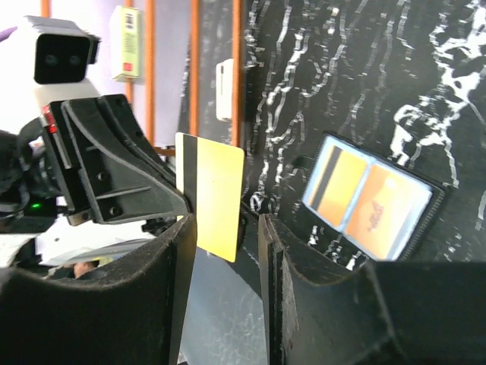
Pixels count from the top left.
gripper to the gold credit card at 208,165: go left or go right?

Relative to the gripper, the gold credit card at 208,165 is on the left.

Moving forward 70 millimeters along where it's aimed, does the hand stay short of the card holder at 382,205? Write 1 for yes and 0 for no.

1

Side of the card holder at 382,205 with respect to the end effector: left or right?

Relative to the gripper, the card holder at 382,205 is on the right.

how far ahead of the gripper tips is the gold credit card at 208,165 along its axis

Depth-wise, along the approach, the gold credit card at 208,165 lies in front of the fingers by 52 millimeters.

